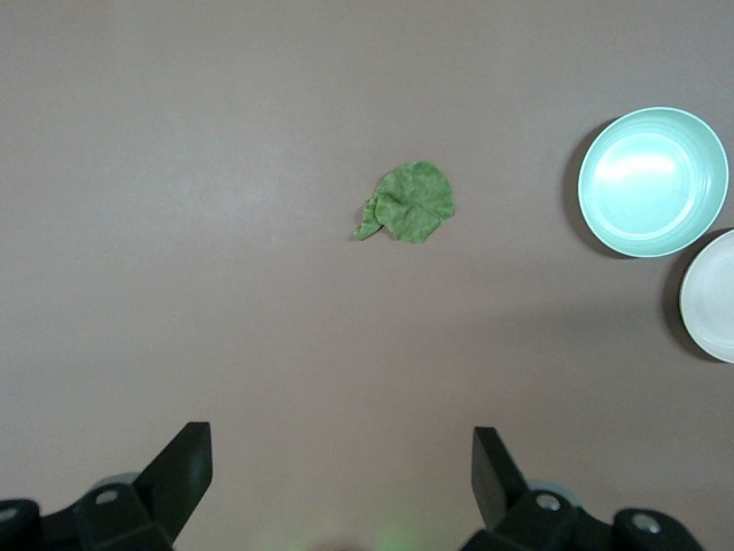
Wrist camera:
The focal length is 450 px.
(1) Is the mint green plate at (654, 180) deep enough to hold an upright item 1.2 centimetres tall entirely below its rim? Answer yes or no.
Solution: Yes.
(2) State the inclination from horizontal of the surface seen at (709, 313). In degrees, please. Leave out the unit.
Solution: 3
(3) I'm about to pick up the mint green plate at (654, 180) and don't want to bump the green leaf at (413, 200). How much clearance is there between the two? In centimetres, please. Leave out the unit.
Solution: 16.6
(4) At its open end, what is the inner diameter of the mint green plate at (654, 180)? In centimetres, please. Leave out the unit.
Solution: 18.3
